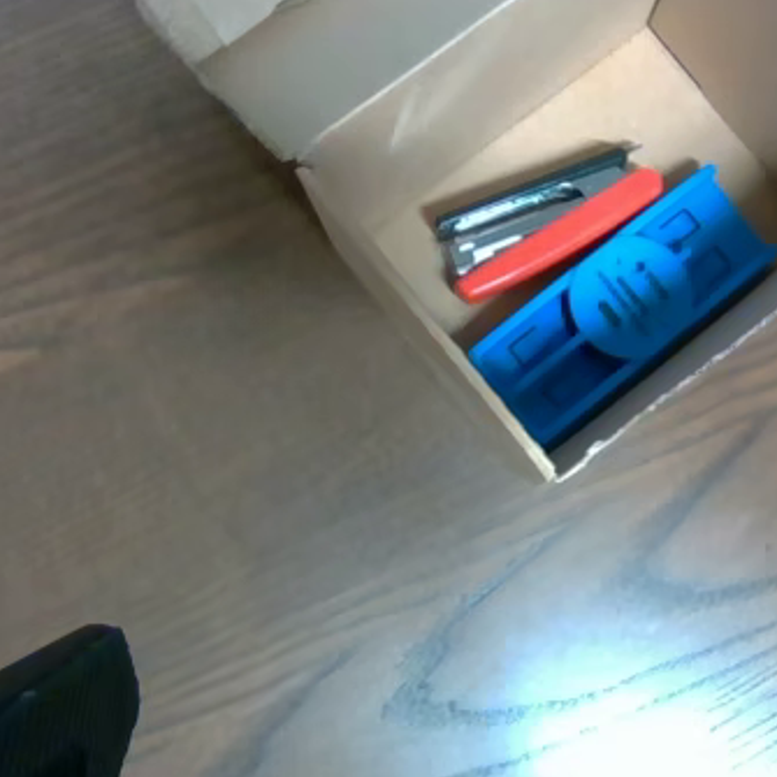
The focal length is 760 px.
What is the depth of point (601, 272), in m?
0.32
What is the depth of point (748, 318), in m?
0.28
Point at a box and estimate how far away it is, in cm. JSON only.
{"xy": [418, 86], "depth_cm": 26.2}
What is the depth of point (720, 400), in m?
0.35
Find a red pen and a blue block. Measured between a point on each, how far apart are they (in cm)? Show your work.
Red pen: pixel (620, 202), depth ≈ 33.2 cm
Blue block: pixel (620, 309), depth ≈ 32.2 cm
Offset in the image plane ≈ 4.8 cm
Depth offset = 33.2 − 32.2 = 1.0 cm
Straight-line distance = √(offset in the image plane² + depth offset²) = √(4.8² + 1.0²) = 4.9 cm
